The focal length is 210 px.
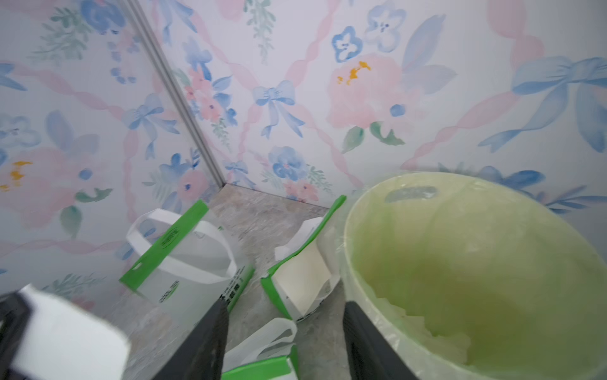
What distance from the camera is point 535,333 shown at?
10.45 inches

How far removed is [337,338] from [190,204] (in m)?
0.722

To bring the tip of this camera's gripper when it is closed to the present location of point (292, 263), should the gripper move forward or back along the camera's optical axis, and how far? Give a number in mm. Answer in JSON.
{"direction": "forward", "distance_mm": 256}

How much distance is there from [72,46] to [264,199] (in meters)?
0.662

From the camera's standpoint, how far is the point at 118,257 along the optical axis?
0.695 meters

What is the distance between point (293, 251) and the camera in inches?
14.49

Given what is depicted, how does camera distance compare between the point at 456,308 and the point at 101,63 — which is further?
the point at 101,63

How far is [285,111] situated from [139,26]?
50.3cm

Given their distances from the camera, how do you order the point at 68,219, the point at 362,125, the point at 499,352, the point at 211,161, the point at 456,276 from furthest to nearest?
the point at 211,161 → the point at 68,219 → the point at 362,125 → the point at 456,276 → the point at 499,352

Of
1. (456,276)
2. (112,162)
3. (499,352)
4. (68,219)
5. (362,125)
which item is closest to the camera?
(499,352)

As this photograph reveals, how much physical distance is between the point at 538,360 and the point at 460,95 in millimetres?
385

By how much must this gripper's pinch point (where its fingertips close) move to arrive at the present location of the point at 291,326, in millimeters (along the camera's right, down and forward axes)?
(2, 151, 243)

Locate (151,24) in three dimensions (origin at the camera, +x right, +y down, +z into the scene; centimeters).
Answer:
(-42.2, -46.9, 64.5)

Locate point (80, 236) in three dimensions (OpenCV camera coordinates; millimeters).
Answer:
(-596, 121, 602)

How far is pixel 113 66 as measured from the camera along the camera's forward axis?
0.610 m

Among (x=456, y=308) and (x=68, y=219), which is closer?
(x=456, y=308)

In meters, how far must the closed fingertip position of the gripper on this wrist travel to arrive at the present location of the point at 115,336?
0.117

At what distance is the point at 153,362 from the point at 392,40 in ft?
2.807

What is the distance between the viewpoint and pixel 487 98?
388 millimetres

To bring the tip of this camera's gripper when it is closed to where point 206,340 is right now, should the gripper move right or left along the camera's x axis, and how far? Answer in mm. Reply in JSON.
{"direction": "left", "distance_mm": 29}

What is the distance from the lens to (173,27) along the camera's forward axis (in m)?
0.612

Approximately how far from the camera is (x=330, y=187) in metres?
0.707

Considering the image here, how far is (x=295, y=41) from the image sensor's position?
1.583ft

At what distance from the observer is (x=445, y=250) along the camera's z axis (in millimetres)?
380

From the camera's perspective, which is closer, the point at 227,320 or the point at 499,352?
the point at 227,320

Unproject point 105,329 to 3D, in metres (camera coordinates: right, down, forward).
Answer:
(-0.113, 0.080, 0.130)

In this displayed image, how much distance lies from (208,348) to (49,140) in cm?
73.9
